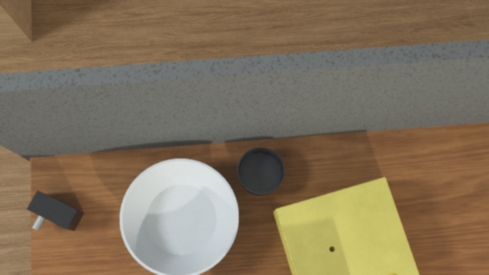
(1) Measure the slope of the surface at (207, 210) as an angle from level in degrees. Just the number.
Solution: 0
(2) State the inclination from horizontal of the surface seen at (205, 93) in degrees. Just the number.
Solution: 90
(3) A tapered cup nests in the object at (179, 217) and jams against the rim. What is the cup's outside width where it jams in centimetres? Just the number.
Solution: 16.9
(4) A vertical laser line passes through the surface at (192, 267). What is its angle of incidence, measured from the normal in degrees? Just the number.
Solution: 56
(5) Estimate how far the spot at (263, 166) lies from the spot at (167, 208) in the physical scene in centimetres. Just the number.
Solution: 16.7
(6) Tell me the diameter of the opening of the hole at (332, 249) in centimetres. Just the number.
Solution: 0.9
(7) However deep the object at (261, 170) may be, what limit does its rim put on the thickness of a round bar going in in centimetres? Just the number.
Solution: 7.1
